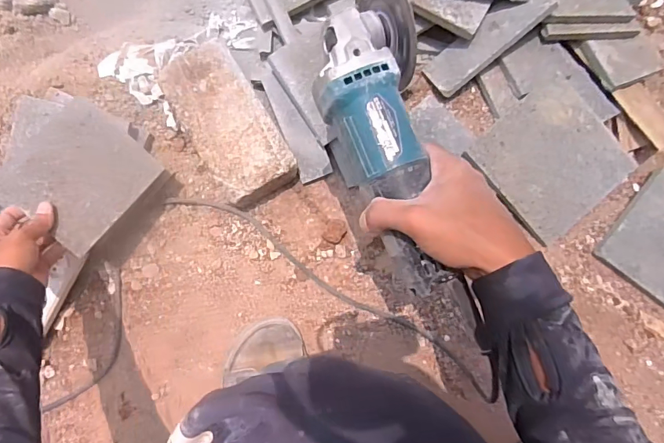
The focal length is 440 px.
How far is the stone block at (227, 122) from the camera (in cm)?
56.8
